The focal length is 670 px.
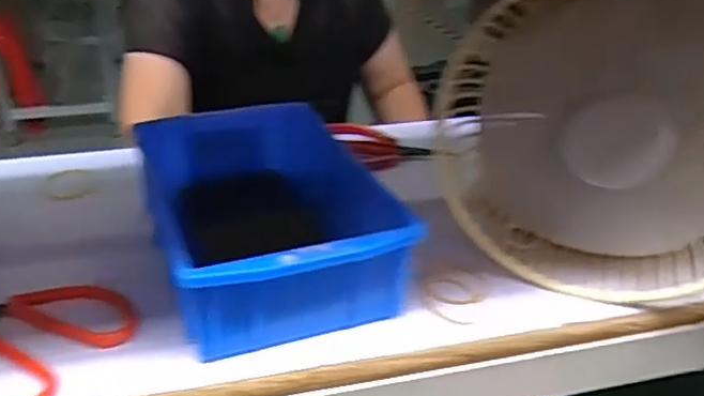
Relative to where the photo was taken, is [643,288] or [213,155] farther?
[213,155]

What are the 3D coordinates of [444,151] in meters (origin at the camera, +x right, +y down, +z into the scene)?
(0.057, -0.029, 0.416)

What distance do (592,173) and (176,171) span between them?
0.883ft

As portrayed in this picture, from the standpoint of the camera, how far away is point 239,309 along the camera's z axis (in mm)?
331

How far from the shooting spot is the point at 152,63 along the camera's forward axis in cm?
80.7

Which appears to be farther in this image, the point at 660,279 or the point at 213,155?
the point at 213,155

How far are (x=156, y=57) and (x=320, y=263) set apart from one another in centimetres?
56.6

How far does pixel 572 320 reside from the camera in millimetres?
393

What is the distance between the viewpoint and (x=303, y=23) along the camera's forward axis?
976 mm

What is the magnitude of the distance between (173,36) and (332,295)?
629 mm

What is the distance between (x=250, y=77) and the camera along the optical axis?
0.958m

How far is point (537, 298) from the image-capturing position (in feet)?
1.339

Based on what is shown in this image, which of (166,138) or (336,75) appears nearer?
(166,138)

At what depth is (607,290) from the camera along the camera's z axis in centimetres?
40.7

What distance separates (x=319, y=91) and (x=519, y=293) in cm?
67.9

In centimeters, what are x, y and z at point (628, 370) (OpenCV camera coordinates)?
(17.0, 10.7, 41.6)

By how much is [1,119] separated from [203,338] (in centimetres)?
267.4

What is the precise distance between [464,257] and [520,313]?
59 millimetres

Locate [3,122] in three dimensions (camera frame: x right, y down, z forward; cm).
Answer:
(-140.3, -30.4, 263.4)

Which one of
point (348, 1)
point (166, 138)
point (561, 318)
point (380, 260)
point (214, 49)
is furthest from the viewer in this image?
point (348, 1)

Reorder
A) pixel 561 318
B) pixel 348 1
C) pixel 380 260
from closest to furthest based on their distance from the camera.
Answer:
pixel 380 260 → pixel 561 318 → pixel 348 1

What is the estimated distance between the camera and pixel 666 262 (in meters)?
0.418

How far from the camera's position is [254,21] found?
927mm
